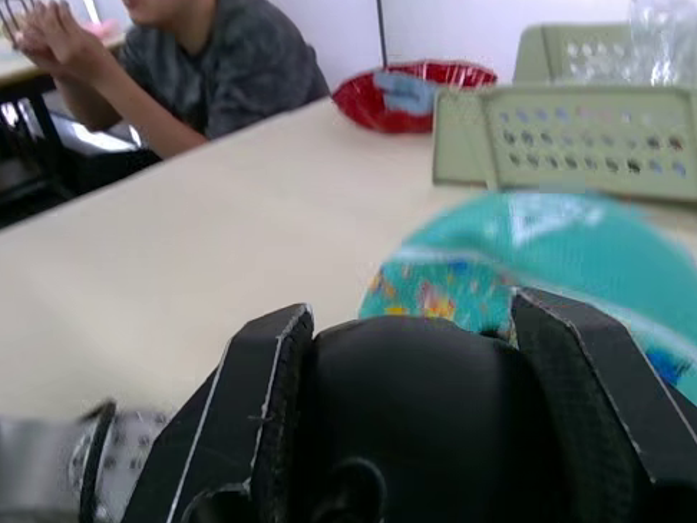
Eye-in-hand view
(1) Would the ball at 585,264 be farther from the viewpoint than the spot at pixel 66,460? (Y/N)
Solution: N
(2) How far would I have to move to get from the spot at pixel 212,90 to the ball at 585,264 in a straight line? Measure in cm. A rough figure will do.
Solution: 100
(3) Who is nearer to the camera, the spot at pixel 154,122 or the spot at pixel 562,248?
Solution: spot at pixel 562,248
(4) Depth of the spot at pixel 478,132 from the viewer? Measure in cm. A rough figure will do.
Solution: 55
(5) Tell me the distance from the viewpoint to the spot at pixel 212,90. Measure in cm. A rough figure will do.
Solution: 110
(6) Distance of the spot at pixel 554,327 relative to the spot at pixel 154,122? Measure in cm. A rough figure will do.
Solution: 106
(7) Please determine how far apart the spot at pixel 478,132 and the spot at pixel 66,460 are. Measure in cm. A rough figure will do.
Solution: 45
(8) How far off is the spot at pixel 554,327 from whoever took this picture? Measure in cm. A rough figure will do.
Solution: 7
